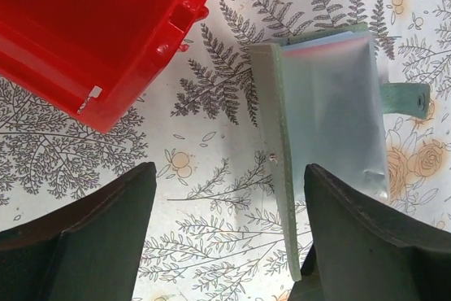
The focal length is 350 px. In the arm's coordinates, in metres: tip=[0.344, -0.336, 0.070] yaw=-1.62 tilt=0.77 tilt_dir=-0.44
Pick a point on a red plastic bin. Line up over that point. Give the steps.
Red plastic bin: pixel (67, 5)
Going straight down, the gripper lands at: (195, 140)
Gap right in the picture: about -0.064 m
Gap up in the picture: about 0.074 m
Picture right, in the arm's axes = (cos(yaw), sin(yaw)) = (cos(-1.62), sin(-1.62)) = (-0.049, -0.999)
Picture up, in the arm's axes = (-sin(yaw), cos(yaw)) = (0.999, -0.049)
Move = gap right * picture right + gap up * picture up = -0.064 * (-0.049, -0.999) + 0.074 * (0.999, -0.049) = (0.077, 0.060) m
Target = tip + move = (0.344, -0.336) + (0.077, 0.060) = (0.421, -0.276) m
Length of the move = sqrt(0.077^2 + 0.060^2) = 0.098 m
Lined up before the move (within 0.02 m)? 0.098 >= 0.02, so no
